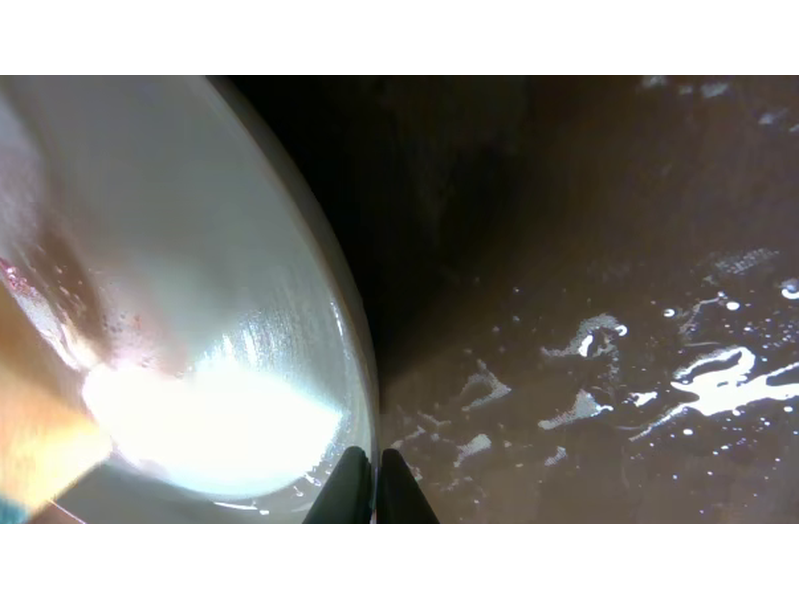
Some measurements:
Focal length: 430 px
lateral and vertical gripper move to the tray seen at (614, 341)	Right by 4.4 cm, up by 3.4 cm
